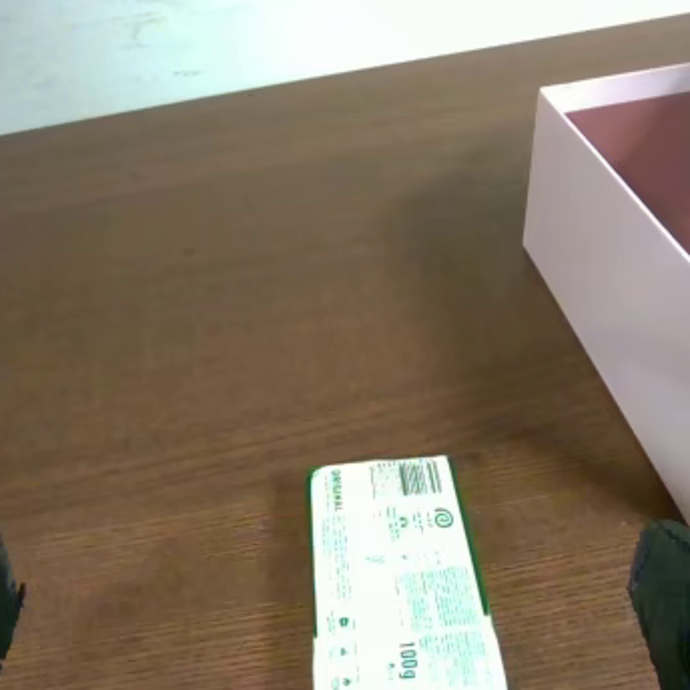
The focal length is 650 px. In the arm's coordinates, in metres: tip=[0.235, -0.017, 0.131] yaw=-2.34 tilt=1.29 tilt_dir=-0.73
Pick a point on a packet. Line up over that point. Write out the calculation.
Packet: pixel (394, 568)
Going straight down, the gripper lands: below the image
Gap right in the image ≈ 0.008 m
Gap up in the image ≈ 0.059 m
Image right, in the arm's axes = (cos(yaw), sin(yaw)) = (cos(-2.34), sin(-2.34)) = (-0.696, -0.718)
Image up, in the arm's axes = (-sin(yaw), cos(yaw)) = (0.718, -0.696)
Move = gap right * image right + gap up * image up = 0.008 * (-0.696, -0.718) + 0.059 * (0.718, -0.696) = (0.037, -0.047) m
New position = tip + move = (0.235, -0.017) + (0.037, -0.047) = (0.272, -0.064) m
Length of the move = sqrt(0.037^2 + (-0.047)^2) = 0.060 m
Lined up to begin with (within 0.02 m)? 0.060 >= 0.02, so no
